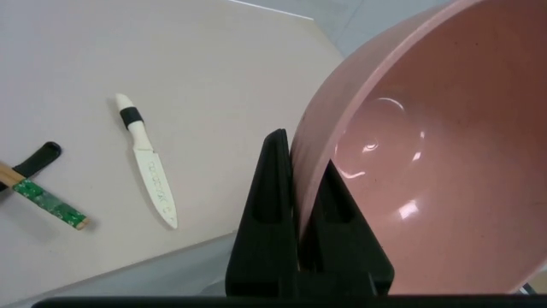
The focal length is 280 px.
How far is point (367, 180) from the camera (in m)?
0.17
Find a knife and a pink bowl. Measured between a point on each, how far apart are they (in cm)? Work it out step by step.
Knife: pixel (152, 174), depth: about 33.9 cm
Pink bowl: pixel (424, 119), depth: about 15.9 cm
Difference across the image: about 23.7 cm
Depth difference = 33.9 - 15.9 = 18.0 cm
Total distance = sqrt(difference across the image^2 + depth difference^2) = sqrt(23.7^2 + 18.0^2) = 29.8 cm
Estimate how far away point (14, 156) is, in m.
0.29
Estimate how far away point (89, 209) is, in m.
0.29
